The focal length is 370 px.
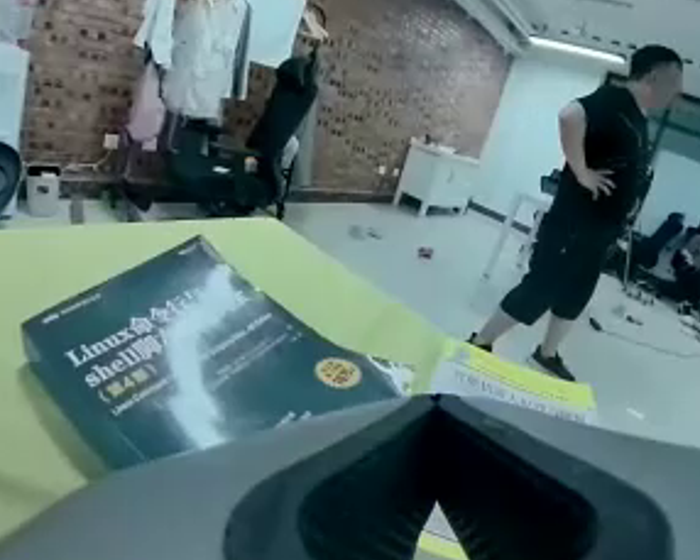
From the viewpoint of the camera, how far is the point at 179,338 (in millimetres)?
275

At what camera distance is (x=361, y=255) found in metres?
2.67

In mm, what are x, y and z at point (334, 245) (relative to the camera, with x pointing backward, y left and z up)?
(-2693, 118, 246)

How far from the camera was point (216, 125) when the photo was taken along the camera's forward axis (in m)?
2.04

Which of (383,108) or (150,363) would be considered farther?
(383,108)

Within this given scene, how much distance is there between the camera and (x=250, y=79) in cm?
244.0

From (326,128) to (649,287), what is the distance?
165.65 inches

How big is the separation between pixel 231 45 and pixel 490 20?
357.2 centimetres

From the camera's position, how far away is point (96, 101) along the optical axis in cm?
191.8

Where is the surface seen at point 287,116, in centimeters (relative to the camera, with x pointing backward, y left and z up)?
(-184.9, 35.3, 85.5)

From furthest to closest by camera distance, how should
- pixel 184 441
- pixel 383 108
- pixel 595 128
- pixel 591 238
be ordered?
pixel 383 108 → pixel 591 238 → pixel 595 128 → pixel 184 441

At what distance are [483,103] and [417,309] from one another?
12.628 ft

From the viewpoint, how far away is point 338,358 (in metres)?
0.30

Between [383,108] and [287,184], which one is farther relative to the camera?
[383,108]

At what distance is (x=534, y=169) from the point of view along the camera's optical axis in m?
4.49

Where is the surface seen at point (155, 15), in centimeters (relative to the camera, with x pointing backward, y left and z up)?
(-152.9, 104.9, 127.6)

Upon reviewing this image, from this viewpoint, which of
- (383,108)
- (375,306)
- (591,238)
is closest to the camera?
(375,306)

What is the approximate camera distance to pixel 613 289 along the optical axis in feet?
11.01

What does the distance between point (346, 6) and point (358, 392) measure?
331.1 centimetres

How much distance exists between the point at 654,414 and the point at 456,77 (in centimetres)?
406.6

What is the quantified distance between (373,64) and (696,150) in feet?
14.14

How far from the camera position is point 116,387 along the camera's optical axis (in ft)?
0.75

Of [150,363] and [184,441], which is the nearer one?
[184,441]
